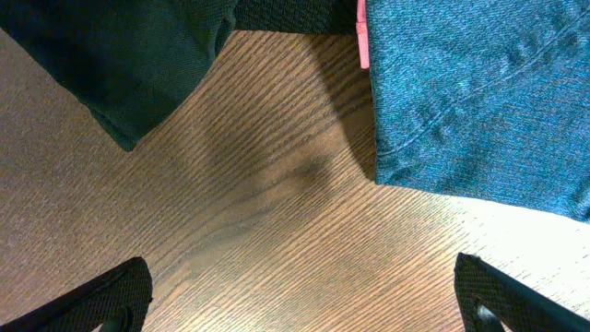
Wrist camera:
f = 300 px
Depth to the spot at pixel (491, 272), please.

around 79mm

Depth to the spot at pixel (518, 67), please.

around 120mm

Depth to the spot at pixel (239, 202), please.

around 158mm

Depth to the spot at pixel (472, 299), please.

around 85mm

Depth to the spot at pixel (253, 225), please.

around 160mm

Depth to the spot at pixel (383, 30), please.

around 105mm

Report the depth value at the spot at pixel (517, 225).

around 148mm

